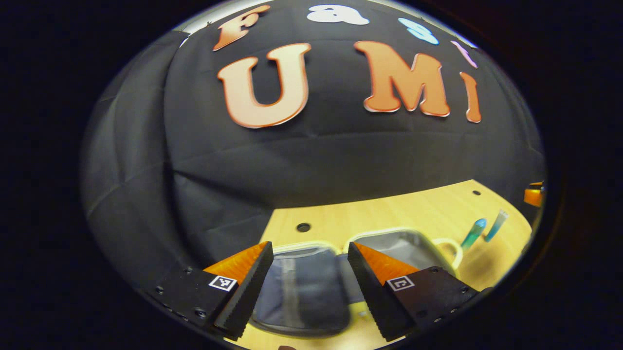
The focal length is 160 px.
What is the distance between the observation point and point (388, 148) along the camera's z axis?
48.5cm

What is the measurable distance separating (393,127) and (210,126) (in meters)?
0.632

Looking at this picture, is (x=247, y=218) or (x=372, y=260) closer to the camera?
(x=372, y=260)

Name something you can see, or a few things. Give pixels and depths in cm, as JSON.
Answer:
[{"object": "wooden table", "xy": [389, 209], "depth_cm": 53.2}, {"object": "suitcase", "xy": [311, 287], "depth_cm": 25.1}]

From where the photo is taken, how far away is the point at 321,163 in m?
0.526

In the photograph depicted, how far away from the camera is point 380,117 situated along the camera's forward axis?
0.428m

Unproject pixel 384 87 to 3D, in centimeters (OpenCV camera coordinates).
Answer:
(22.8, -32.4, 36.6)

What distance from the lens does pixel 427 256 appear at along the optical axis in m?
0.267

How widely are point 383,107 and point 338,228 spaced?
0.471m

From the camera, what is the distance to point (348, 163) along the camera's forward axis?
525 millimetres

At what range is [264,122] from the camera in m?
0.440

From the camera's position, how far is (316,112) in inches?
16.90

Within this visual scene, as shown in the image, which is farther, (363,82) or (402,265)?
(363,82)

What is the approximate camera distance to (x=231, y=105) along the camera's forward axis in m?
0.408

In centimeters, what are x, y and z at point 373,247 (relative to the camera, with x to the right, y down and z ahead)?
(16.8, 21.0, 35.7)

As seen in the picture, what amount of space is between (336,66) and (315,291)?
0.651m

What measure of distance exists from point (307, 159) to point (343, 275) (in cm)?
40.6
